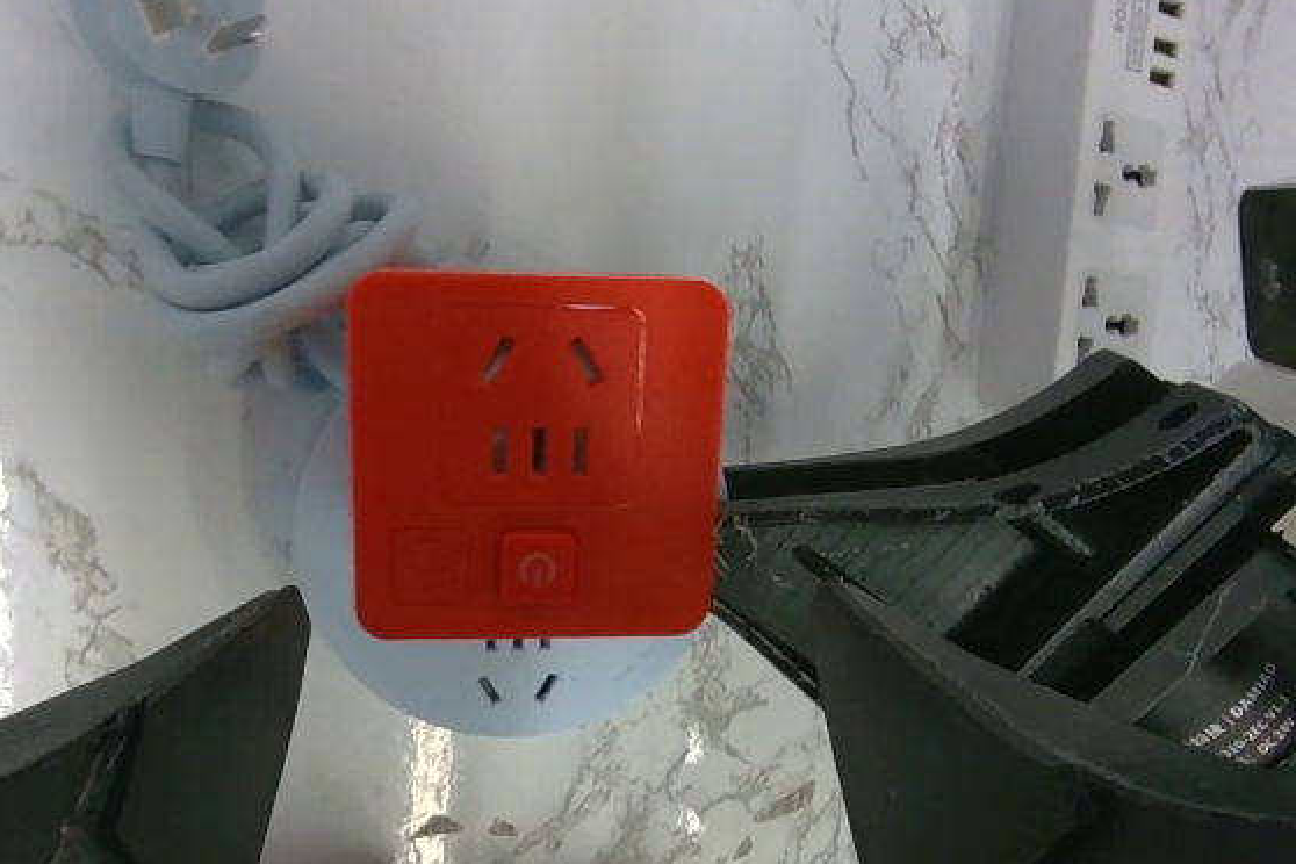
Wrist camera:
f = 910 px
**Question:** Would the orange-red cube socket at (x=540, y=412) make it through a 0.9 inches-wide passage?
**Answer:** nope

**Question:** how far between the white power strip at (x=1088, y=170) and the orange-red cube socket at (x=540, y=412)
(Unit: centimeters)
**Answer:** 24.6 centimeters

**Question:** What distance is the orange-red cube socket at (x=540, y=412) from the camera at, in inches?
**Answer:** 5.6 inches

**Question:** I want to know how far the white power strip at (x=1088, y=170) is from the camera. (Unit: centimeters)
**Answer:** 29.1 centimeters

